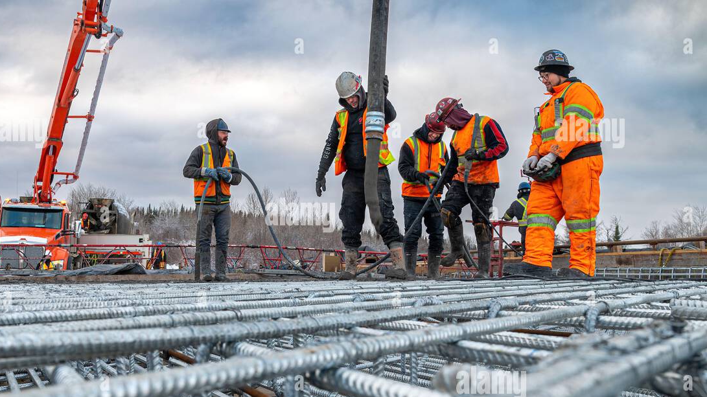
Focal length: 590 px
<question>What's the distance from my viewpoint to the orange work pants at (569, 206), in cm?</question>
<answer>476.9 centimeters.</answer>
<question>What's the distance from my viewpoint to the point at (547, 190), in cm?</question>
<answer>497.7 centimeters.</answer>
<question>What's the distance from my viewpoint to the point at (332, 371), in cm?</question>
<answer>165.6 centimeters.</answer>
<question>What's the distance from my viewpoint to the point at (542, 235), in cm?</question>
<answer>495.0 centimeters.</answer>
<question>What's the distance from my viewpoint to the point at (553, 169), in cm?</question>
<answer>481.3 centimeters.</answer>
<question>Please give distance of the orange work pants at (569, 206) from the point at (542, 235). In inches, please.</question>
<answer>Around 12.8 inches.</answer>
